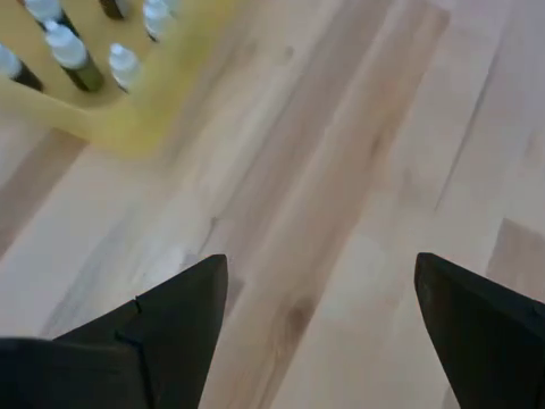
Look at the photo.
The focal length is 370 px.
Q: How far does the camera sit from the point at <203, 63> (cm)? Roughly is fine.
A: 26 centimetres
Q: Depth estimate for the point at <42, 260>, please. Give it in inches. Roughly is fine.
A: 9 inches
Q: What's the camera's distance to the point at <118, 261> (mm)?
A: 219 millimetres
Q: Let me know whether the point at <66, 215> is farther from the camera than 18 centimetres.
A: yep
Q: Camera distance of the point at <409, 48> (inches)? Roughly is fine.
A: 11 inches
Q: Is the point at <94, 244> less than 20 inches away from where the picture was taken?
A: yep
